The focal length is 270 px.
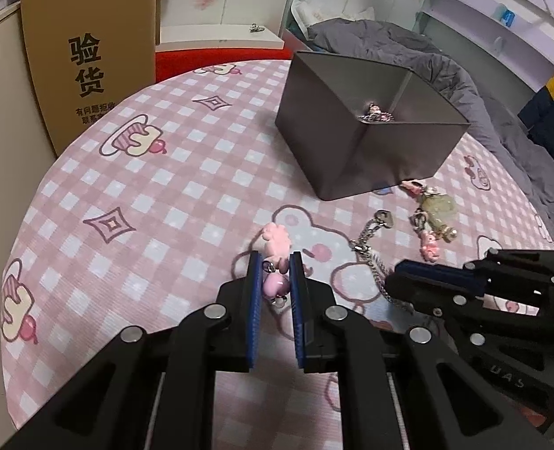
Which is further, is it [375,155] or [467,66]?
[467,66]

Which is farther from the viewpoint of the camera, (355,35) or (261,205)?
(355,35)

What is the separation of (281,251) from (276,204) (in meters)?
0.05

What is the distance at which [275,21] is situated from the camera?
1.29m

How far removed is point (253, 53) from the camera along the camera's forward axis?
1.12 metres

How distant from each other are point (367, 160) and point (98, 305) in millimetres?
177

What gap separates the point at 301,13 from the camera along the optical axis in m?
1.17

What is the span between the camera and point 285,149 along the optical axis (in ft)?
0.68

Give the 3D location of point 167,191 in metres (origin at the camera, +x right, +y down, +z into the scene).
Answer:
(-0.069, -0.020, 0.162)

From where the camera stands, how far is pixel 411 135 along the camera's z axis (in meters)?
0.16

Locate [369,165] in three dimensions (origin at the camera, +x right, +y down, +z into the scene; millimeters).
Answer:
(61, -38, 168)

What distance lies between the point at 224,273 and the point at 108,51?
0.85 metres

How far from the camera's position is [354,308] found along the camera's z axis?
5.74 inches

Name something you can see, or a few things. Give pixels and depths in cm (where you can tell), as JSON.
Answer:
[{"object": "pink checked tablecloth", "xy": [141, 229], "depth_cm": 14.4}, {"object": "cardboard carton", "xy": [88, 48], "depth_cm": 53.9}, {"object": "dark open box", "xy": [367, 128], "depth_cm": 13.5}, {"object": "grey quilt", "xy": [429, 52]}]

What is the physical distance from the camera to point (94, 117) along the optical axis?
741mm

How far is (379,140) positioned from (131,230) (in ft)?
0.51

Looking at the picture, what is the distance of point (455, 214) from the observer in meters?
0.21

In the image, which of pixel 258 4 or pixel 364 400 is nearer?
pixel 364 400
